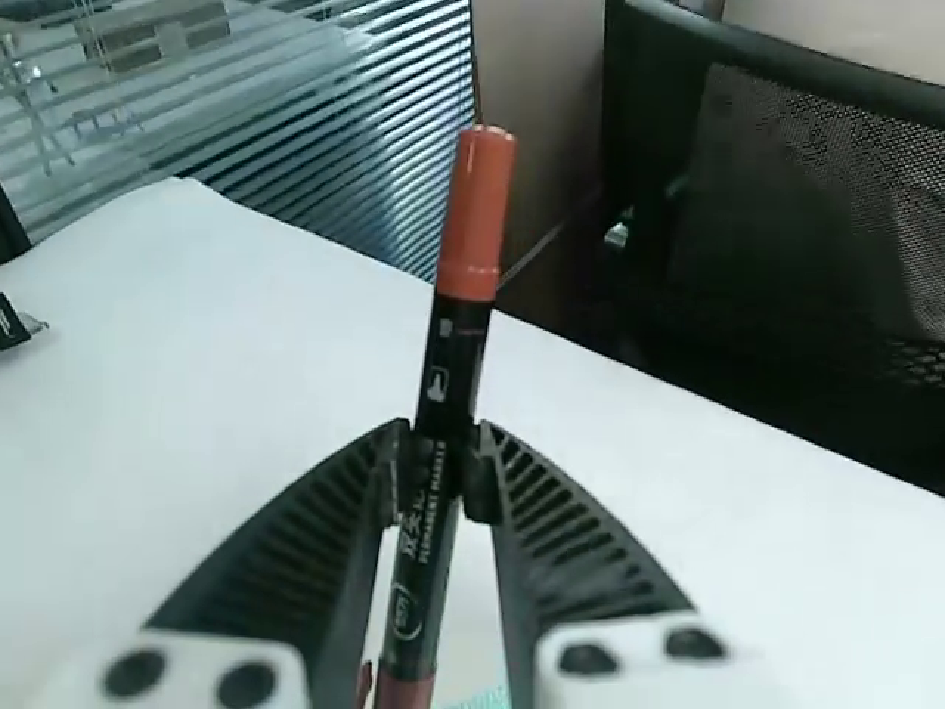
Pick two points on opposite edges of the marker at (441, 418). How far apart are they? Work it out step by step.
True span ≈ 1.2 cm
Edges: (417, 415), (472, 423)
Span in the image = sqrt((472 - 417)^2 + (423 - 415)^2) = 56 px
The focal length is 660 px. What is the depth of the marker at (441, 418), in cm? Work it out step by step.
Depth = focal length * true span / span in the image = 660 * 1.2 / 56 = 14.1 cm
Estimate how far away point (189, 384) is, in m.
0.531
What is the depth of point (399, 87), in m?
0.982
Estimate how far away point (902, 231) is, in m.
0.590
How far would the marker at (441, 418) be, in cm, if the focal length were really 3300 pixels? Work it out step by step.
Depth = focal length * true span / span in the image = 3300 * 1.2 / 56 = 70.7 cm
